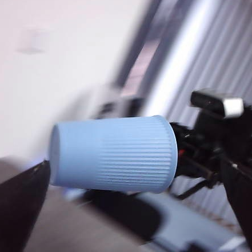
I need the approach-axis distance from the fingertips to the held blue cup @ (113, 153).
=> approximately 9.7cm
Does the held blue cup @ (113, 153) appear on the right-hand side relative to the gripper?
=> nope
